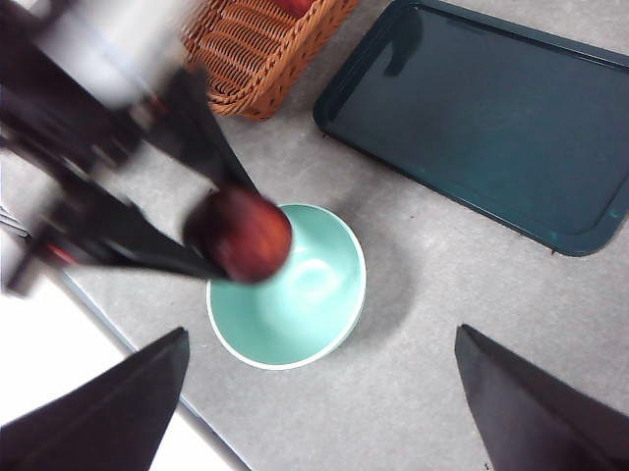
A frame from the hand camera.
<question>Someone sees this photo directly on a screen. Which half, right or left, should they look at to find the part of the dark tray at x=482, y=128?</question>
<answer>right</answer>
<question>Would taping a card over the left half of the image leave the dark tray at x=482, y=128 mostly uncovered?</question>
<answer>yes</answer>
